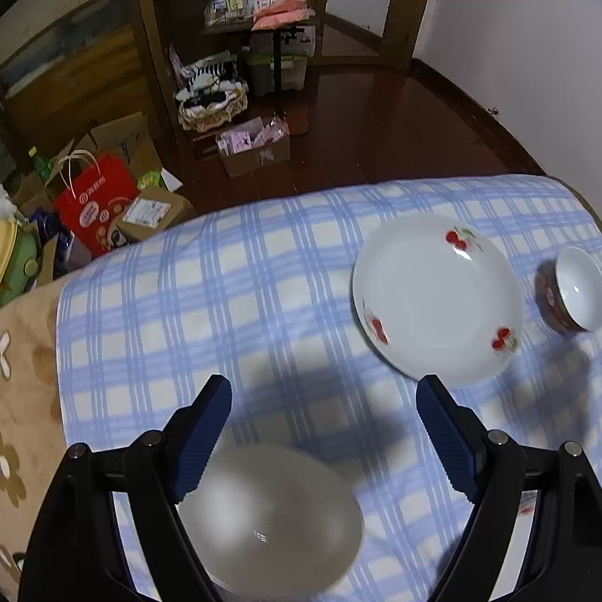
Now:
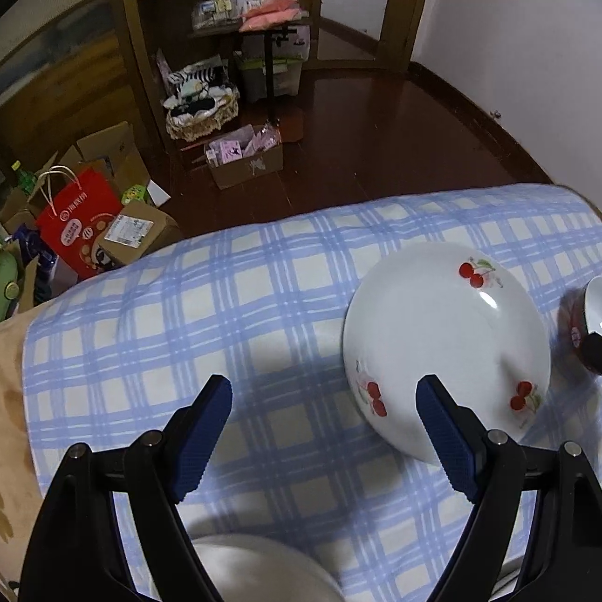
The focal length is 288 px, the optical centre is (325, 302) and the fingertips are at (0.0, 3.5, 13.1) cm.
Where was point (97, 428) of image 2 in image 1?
[133, 371]
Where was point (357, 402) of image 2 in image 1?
[364, 331]
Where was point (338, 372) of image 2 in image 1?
[348, 308]
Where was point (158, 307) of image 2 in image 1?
[197, 260]
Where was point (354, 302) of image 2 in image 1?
[360, 257]
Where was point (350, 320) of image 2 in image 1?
[357, 271]
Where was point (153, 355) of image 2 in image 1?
[192, 298]
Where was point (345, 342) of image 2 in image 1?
[354, 287]
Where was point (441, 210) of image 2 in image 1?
[433, 191]
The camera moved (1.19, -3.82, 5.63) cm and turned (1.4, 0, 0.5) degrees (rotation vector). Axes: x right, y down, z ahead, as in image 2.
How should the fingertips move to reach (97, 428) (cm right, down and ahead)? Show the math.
In image 1: (133, 371)
Lens distortion: too large to triangulate
Estimated depth: about 17.4 cm
Right of the camera: about -20.0 cm
Down from the camera: about 11.1 cm
From the fingertips = (right, down, depth) - fingertips = (-20.0, 11.1, 17.4) - (0.0, 3.5, 13.1) = (-20.0, 7.6, 4.3) cm
Between the fingers? no
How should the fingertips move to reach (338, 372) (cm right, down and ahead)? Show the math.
In image 1: (348, 308)
Lens distortion: small
With the camera's turn undone = (348, 308) rotated by (-1.4, 0, -0.5) degrees = (348, 315)
Parallax in y = 315 - 372 = -57 px
Pixels from centre = 315 - 302 = 13 px
Depth = (focal length * move down - pixels from centre * move ahead) / parallax = (288 * (-3.82) - 13 * 5.63) / (-57) = (-1100.16 - 73.19) / (-57) = -1173.35 / (-57) = 20.6 cm
Right of the camera = (x - centre x) * depth / focal length = (338 - 325) * 20.6 / 288 = 0.9 cm
Down from the camera = (y - centre y) * depth / focal length = (372 - 302) * 20.6 / 288 = 5.0 cm
From the fingertips = (right, down, depth) - fingertips = (0.9, 5.0, 20.6) - (0.0, 3.5, 13.1) = (0.9, 1.5, 7.5) cm
Between the fingers? no
